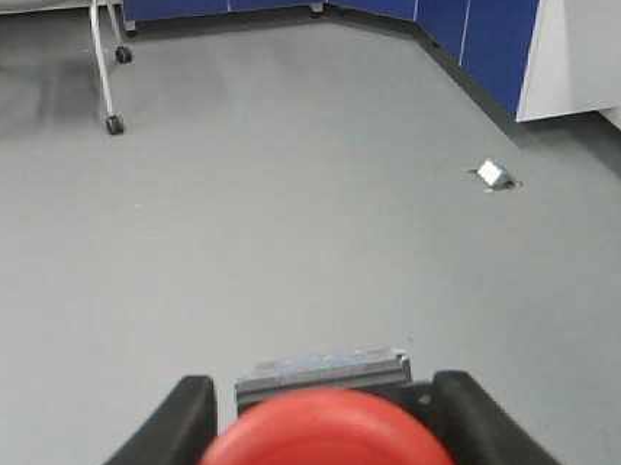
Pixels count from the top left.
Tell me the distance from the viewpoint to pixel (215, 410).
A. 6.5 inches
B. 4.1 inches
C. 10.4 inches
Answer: B
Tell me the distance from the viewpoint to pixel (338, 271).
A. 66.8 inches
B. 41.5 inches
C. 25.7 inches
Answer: A
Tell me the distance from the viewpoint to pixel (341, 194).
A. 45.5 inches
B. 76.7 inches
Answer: B
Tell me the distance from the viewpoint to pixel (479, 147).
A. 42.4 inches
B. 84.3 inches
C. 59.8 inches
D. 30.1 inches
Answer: B
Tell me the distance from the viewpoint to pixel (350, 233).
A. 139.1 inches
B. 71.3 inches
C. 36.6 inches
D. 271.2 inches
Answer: B
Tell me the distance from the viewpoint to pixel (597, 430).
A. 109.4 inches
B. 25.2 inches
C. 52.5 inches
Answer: C
